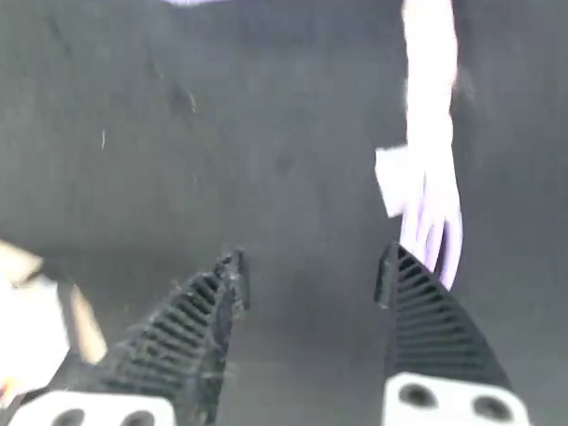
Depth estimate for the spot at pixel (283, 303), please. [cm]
21.1 cm
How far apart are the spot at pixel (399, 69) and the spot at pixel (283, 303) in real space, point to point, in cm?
12.0 cm
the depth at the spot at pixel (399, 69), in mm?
158 mm
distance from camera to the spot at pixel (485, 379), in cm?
8.1 cm
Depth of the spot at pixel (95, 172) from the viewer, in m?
0.186 m
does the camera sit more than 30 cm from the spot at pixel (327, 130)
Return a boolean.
False
